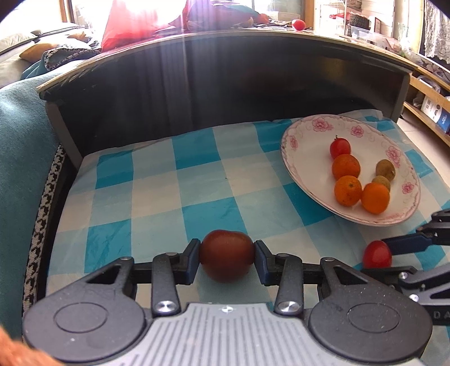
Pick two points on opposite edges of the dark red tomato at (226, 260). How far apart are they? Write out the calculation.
Actual span: about 3.6 cm
Edge pixels: (224, 282), (229, 230)
Span in the image = sqrt((229 - 224)^2 + (282 - 230)^2) = 52 px
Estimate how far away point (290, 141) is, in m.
0.23
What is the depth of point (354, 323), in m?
0.05
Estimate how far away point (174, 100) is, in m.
0.24
